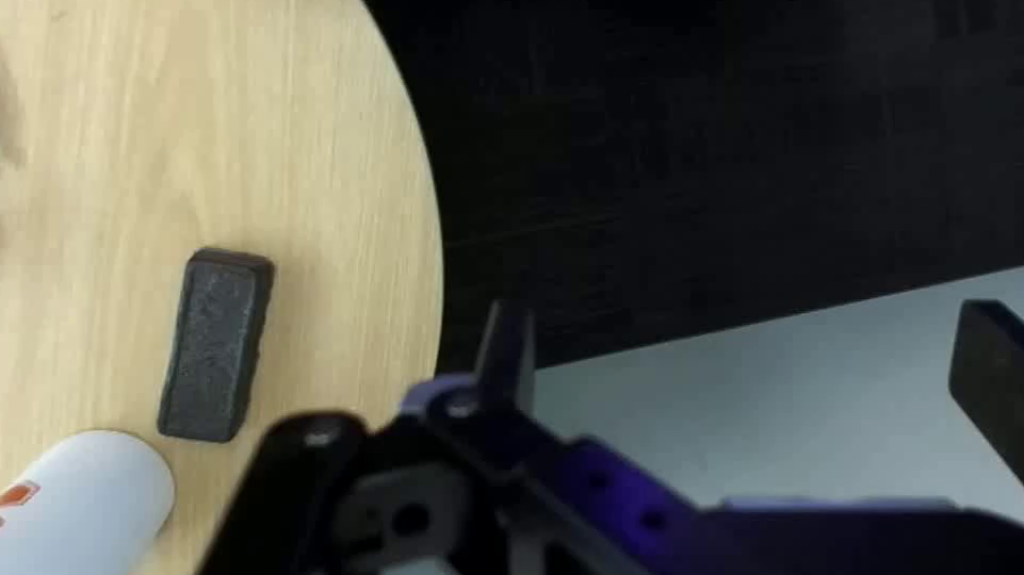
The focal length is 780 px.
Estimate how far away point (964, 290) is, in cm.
145.3
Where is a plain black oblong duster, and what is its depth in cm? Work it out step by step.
Location: (215, 346)
Endpoints: (198, 440), (233, 252)
Span in pixels = √((233 − 198)² + (440 − 252)²) = 191 px
True span ≈ 13.0 cm
Distance from the camera = focal length × true span ÷ span in pixels = 780 × 13.0 ÷ 191 = 53.1 cm
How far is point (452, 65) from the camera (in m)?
1.291
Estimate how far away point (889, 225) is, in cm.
148.3
